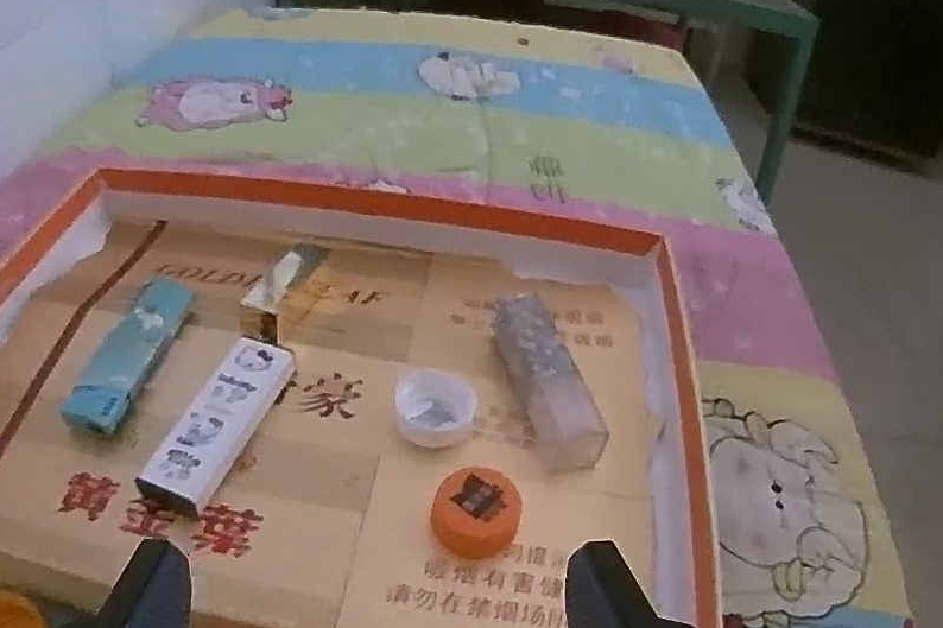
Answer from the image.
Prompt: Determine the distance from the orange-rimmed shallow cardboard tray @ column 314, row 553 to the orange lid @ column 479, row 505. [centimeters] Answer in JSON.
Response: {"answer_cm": 5.7}

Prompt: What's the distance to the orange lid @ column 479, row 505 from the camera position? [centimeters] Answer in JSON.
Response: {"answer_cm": 23.7}

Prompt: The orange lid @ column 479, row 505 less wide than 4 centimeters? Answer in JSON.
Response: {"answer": true}

